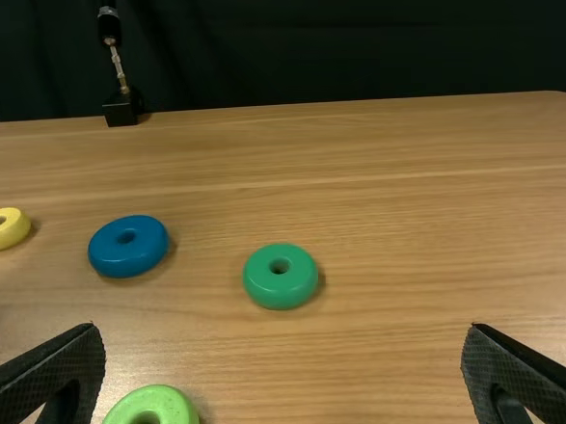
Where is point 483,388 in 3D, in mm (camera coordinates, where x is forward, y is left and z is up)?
(85, -46, -40)

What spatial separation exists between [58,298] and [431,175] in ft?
1.248

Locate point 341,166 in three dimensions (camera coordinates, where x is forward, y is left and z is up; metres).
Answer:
(0.439, -0.069, 0.054)

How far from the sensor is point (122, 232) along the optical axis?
33.0 centimetres

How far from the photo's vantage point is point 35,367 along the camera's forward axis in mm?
71

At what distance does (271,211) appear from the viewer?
1.233 feet

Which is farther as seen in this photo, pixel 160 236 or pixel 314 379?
pixel 160 236

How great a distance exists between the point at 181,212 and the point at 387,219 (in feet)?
0.669

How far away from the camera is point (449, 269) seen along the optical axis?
0.303m

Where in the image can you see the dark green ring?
(260, 281)

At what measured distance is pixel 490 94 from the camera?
1.948 feet

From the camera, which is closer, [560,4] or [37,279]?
[37,279]

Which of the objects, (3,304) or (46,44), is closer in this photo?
(3,304)

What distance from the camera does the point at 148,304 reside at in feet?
0.948

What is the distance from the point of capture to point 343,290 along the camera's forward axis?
11.47 inches

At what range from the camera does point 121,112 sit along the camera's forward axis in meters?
0.557

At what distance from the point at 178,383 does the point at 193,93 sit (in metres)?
0.590

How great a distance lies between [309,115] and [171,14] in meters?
0.312
